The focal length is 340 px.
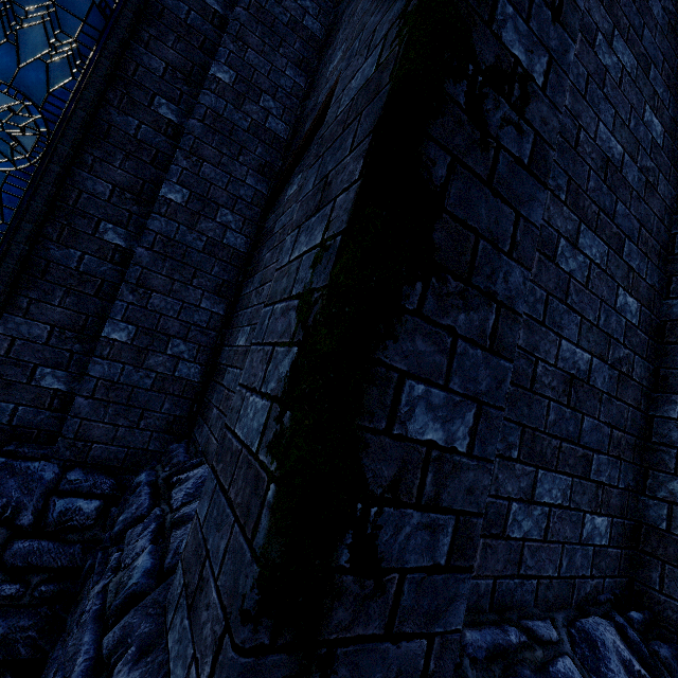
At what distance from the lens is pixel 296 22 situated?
411 cm

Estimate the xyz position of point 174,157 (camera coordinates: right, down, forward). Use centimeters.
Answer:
(-180, -198, 370)

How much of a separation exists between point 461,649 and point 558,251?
6.56 feet

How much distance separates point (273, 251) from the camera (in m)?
3.14

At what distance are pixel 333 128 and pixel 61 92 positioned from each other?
3723 millimetres

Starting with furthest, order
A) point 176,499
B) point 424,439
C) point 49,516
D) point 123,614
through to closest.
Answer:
point 49,516, point 176,499, point 123,614, point 424,439

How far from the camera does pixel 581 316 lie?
2.07 metres

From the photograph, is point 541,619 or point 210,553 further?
point 541,619

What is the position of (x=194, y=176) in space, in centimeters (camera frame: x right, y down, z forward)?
(-151, -169, 353)

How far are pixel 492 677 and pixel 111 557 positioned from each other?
7.29 feet

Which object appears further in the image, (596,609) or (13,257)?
(13,257)

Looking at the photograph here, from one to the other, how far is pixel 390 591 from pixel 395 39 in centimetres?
184

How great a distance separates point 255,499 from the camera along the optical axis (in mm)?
959

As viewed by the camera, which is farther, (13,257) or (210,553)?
(13,257)

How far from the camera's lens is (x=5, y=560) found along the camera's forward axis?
243 centimetres

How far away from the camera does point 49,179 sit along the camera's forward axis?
3.09 meters

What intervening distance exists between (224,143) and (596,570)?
15.9 feet

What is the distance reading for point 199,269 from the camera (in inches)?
140

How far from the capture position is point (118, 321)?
126 inches

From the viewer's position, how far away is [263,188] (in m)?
3.89

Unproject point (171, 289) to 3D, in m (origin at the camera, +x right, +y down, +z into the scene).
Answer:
(-1.69, -0.50, 3.41)

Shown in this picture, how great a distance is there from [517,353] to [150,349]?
3.18 meters

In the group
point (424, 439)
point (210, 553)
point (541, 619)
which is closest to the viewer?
point (424, 439)
